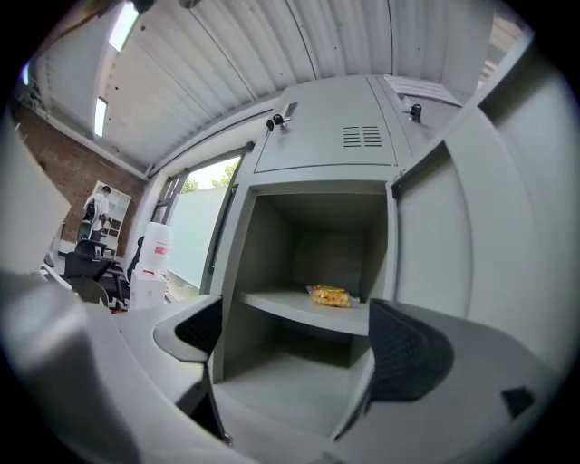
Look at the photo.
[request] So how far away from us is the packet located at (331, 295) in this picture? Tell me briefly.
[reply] About 26.1 cm.
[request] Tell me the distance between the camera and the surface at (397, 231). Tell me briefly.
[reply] Roughly 14.2 cm from the viewpoint.
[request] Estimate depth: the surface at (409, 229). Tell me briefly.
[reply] Somewhere near 13.4 cm.
